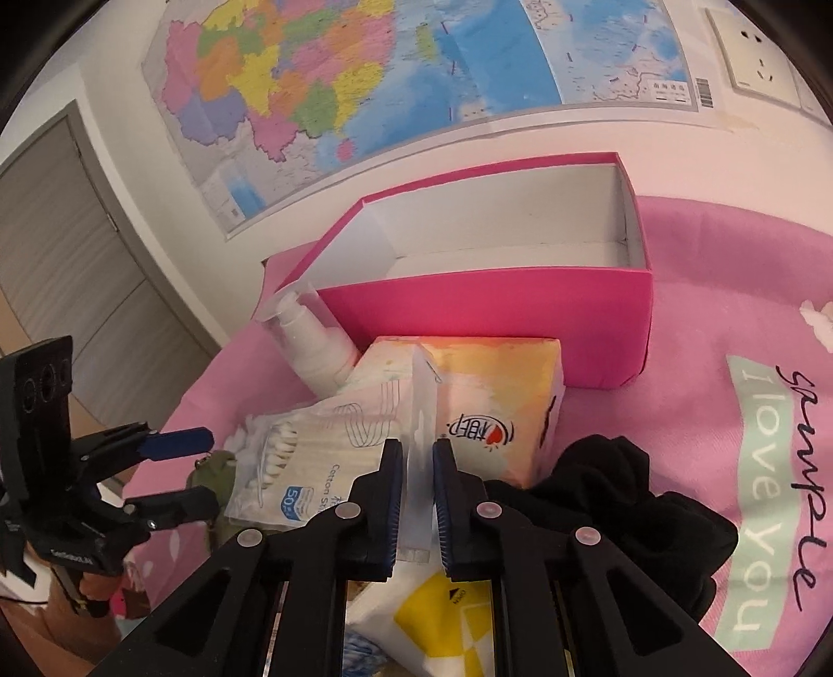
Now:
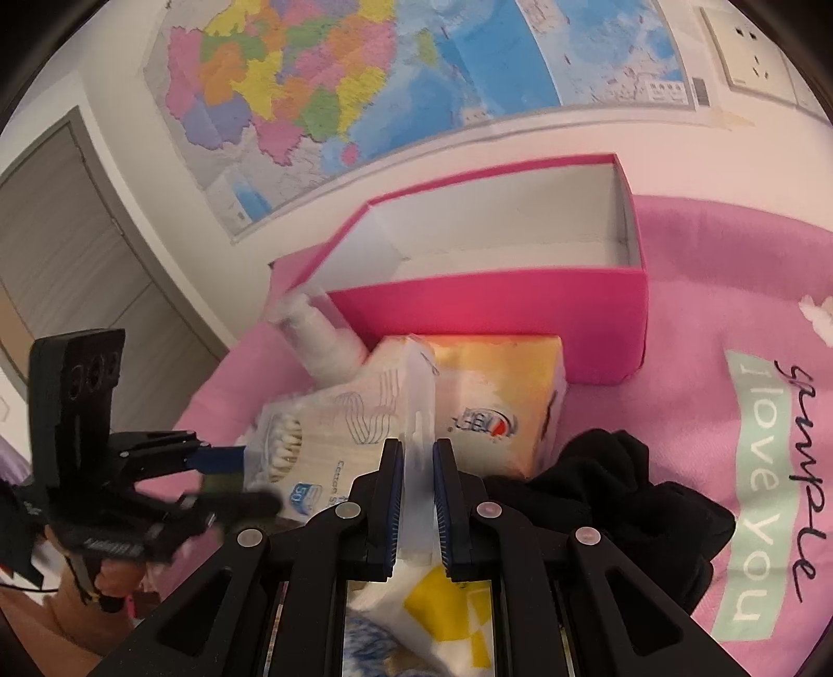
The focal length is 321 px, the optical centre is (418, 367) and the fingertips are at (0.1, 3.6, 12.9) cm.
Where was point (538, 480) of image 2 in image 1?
[536, 489]
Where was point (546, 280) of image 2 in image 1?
[548, 279]
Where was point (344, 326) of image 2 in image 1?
[335, 325]
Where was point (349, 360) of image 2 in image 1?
[339, 361]
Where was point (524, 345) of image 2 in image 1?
[521, 348]
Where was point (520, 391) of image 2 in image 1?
[518, 396]
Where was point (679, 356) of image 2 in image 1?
[681, 361]
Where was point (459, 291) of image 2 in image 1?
[456, 290]
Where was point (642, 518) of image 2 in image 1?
[644, 531]
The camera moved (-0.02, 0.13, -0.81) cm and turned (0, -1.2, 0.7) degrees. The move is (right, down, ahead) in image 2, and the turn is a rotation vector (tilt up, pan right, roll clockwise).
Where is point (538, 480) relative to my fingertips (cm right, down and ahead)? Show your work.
In image 1: (536, 489)
Lens distortion: too large to triangulate
Estimated depth ≈ 11.0 cm
Right of the camera ≈ 4.5 cm
Down from the camera ≈ 4.3 cm
From the fingertips = (right, down, depth) − fingertips = (4.5, 4.3, 11.0) − (0.1, 3.6, 12.9) = (4.4, 0.7, -1.9) cm
Between the fingers? maybe
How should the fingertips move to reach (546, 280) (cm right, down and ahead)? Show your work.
In image 1: (548, 279)
Lens distortion: small
Corrected for the turn = (548, 279) rotated by (0, 1.2, -0.7) degrees = (555, 277)
Shift in x = 555 − 546 = 9 px, too small to triangulate
Estimated depth ≈ 14.1 cm
Right of the camera ≈ 6.1 cm
Down from the camera ≈ -4.1 cm
From the fingertips = (right, down, depth) − fingertips = (6.1, -4.1, 14.1) − (0.1, 3.6, 12.9) = (6.0, -7.7, 1.2) cm
Between the fingers? no
